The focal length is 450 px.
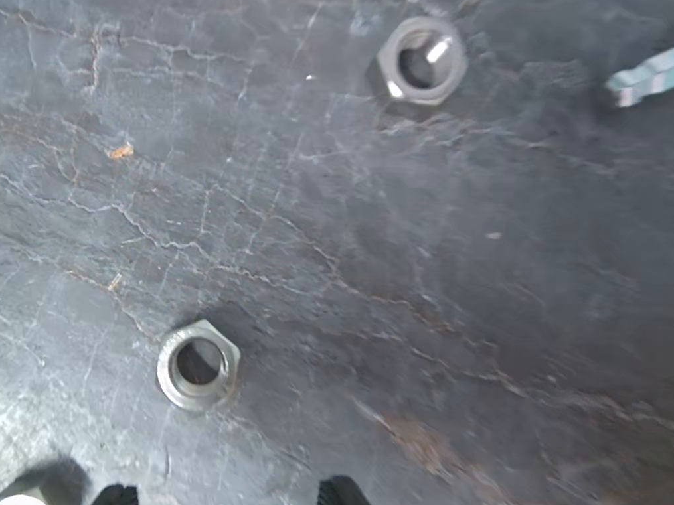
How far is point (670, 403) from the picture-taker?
0.548 ft

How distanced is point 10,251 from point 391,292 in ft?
0.405

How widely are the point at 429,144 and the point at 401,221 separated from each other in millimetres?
24

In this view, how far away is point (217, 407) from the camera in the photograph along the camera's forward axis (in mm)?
136

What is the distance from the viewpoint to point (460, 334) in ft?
0.505

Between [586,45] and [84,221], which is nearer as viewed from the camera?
[84,221]

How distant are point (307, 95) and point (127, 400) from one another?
0.108 meters

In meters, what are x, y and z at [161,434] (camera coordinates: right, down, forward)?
(-0.056, 0.054, 0.131)

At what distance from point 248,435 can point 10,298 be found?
0.087 metres

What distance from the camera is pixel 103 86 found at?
0.437ft

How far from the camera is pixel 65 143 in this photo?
0.425 ft

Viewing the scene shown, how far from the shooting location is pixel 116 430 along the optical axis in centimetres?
12.8

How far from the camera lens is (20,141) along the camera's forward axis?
0.414 ft

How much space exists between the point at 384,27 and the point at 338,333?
3.65 inches

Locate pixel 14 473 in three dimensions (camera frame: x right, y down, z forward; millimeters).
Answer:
(-102, 66, 120)

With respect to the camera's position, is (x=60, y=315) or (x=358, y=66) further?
(x=358, y=66)

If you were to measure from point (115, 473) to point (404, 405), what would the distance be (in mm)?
94

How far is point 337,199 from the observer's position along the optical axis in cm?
14.8

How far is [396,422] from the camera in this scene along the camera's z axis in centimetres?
14.8

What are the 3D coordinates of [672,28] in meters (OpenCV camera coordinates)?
(0.101, -0.065, 0.173)

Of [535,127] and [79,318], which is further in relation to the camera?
[535,127]
